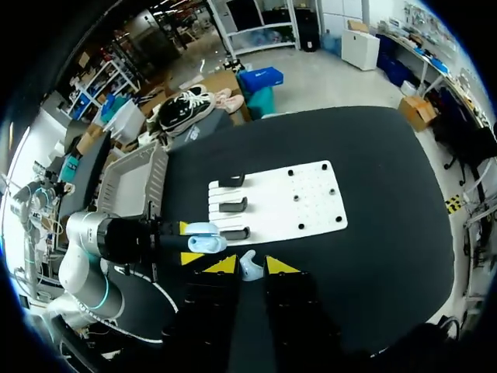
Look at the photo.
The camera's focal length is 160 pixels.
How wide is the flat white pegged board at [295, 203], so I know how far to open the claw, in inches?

6.2 inches

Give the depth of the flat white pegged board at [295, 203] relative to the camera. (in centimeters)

33.4 centimeters

